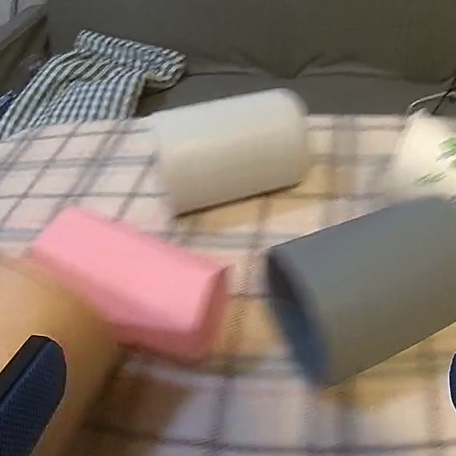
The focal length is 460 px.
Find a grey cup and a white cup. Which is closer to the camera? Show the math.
Grey cup: at (358, 292), depth ≈ 18.5 cm
White cup: at (441, 163), depth ≈ 26.0 cm
Depths: 18.5 < 26.0
Closer: grey cup
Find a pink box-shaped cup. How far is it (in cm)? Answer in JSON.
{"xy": [162, 298], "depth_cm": 20.6}
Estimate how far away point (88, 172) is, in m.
0.38
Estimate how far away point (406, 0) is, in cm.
82.9
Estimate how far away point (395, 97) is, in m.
0.86
